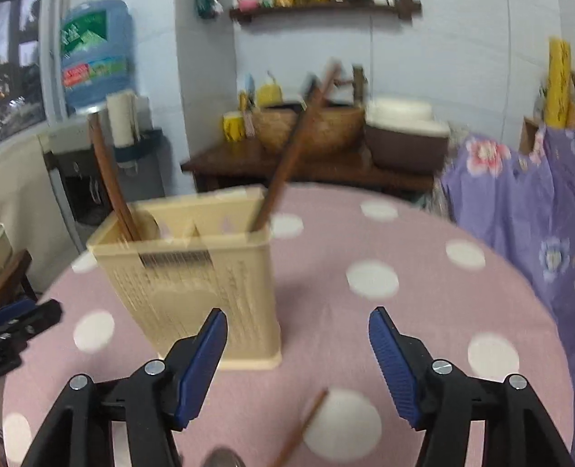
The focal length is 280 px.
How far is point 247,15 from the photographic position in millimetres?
900

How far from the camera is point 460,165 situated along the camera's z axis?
0.629 meters

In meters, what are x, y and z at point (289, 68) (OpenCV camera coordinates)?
(0.002, -0.692, 1.026)

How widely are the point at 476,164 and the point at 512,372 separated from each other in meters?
0.573

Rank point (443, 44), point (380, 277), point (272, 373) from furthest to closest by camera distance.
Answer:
point (443, 44), point (380, 277), point (272, 373)

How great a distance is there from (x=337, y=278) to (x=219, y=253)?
222mm

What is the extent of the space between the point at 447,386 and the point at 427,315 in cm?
26.5

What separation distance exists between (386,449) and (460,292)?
0.763 feet

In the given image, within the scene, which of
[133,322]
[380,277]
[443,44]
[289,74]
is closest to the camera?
[133,322]

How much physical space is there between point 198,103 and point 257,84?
12.74 inches

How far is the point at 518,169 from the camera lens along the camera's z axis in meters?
0.543

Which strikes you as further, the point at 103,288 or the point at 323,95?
the point at 103,288

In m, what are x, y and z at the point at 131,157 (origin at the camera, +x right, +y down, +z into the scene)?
(-0.486, -0.236, 0.749)

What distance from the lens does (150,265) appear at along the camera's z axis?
0.582ft

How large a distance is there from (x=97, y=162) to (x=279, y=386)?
836mm

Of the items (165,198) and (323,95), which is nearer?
(323,95)

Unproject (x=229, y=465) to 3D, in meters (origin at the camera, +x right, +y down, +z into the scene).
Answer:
(-0.048, 0.181, 0.159)

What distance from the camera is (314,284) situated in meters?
0.355

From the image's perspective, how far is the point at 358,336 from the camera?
28.0cm

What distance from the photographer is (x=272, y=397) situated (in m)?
0.226

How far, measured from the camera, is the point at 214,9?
739mm

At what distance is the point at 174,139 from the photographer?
910 mm

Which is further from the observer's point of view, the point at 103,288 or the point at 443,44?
the point at 443,44
